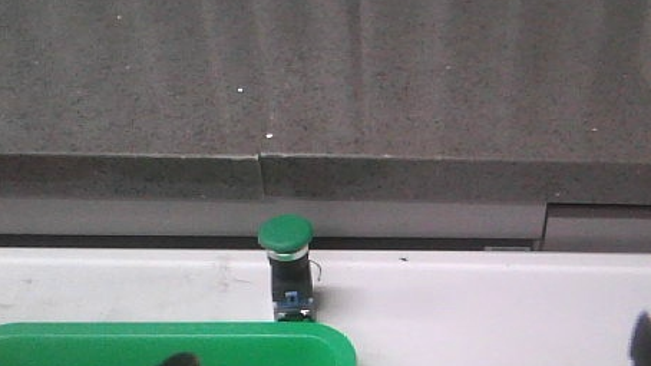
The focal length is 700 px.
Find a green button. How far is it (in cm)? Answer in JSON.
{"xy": [284, 233], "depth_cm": 48.9}
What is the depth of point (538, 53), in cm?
70.5
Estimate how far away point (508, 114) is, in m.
0.597
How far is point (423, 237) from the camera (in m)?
0.595
